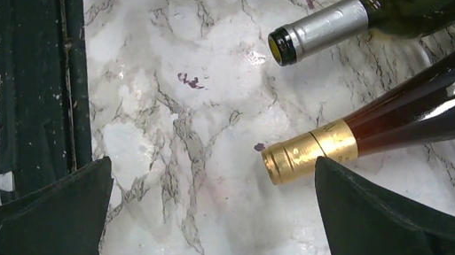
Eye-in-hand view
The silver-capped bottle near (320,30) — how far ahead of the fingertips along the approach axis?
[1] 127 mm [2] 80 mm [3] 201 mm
[1]
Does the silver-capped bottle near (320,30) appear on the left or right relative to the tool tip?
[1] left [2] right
[2]
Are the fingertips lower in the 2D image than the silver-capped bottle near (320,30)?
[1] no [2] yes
[2]
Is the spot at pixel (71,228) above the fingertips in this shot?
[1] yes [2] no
[2]
